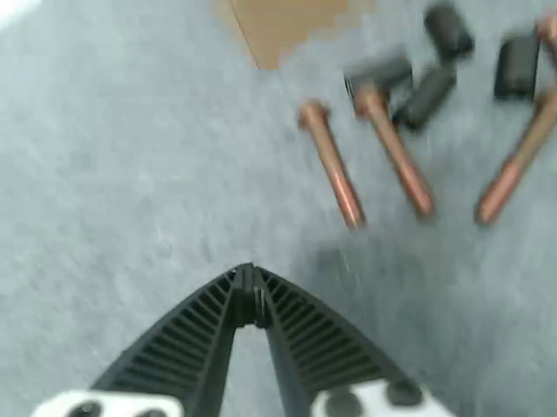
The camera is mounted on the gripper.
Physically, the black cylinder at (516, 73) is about 34 millimetres in length.
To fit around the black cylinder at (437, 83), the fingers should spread 15 millimetres.
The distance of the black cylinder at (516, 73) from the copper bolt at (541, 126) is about 30 millimetres.
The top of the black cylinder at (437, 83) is 17 millimetres above the table.
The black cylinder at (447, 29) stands 17 millimetres high.
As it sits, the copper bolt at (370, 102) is 17 millimetres tall.
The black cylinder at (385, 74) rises 18 millimetres from the table.
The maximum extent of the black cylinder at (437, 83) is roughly 38 millimetres.
